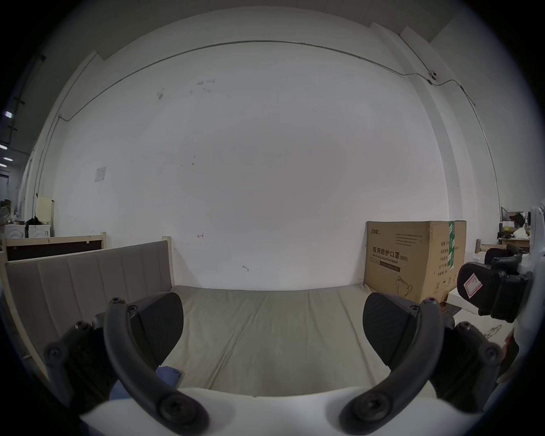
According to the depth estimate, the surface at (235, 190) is one hundred eleven centimetres from the camera.
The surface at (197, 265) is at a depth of one hundred eight centimetres.
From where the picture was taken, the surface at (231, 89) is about one hundred twelve centimetres away.
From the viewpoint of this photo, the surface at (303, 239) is one hundred eleven centimetres away.
